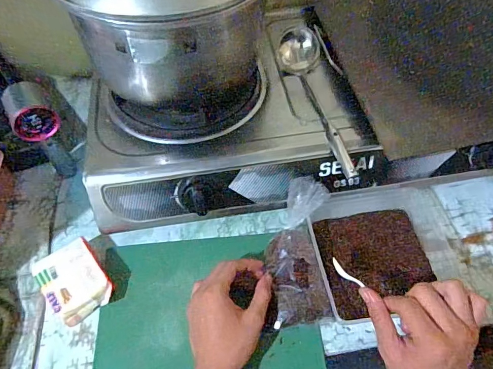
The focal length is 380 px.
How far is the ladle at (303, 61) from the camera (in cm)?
52.9
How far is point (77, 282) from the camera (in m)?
0.475
